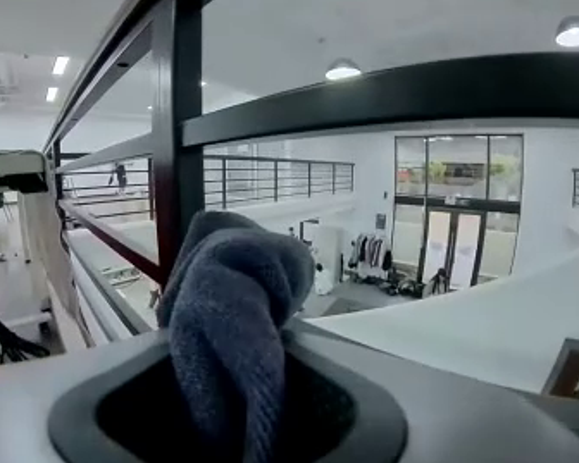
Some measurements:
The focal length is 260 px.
### How far off is the surface at (x=459, y=190) from the surface at (x=414, y=98)? (in feet)
26.3 feet

### How far off is the surface at (x=235, y=76) from the surface at (x=410, y=195)? (in feet)
19.4 feet

### How far off is the surface at (x=6, y=86) from the surface at (x=23, y=86)? (in feet)
1.7 feet

### Estimate the camera's range to the surface at (x=410, y=195). (in feet)
24.4 feet

